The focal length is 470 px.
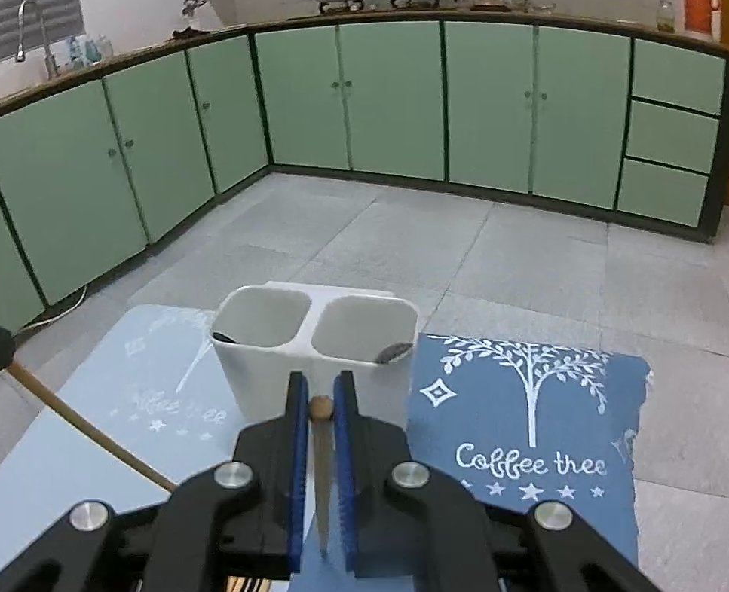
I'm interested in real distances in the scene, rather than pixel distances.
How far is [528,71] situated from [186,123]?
1374 mm

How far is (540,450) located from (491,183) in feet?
5.412

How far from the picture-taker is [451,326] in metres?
1.282

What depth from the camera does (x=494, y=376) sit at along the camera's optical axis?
43.5cm

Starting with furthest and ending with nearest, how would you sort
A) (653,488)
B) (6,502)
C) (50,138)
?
(50,138)
(653,488)
(6,502)

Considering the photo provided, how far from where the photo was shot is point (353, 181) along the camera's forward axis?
215.7 cm

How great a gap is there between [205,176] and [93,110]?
0.650m

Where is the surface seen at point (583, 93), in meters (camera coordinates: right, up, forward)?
(0.822, 0.724, 1.448)

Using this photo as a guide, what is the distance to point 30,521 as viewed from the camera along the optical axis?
0.990 ft

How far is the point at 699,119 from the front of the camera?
126.3 centimetres

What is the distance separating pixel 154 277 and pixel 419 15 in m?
1.433

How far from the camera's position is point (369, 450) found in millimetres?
91

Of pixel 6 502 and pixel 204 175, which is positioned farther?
pixel 204 175

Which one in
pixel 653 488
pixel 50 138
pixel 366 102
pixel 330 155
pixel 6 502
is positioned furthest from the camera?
pixel 330 155

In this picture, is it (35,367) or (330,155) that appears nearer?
(35,367)

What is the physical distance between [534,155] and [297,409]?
1820 mm

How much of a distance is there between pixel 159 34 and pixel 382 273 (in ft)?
5.879

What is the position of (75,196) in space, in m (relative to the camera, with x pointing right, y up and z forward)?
(-0.987, 0.338, 1.339)

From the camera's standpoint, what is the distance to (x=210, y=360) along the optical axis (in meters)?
0.475

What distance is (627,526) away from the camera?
0.958 feet

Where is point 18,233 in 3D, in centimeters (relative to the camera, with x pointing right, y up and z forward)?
(-111.6, 19.1, 118.4)

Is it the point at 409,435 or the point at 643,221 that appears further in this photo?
the point at 643,221

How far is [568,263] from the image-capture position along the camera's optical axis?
1.482 meters
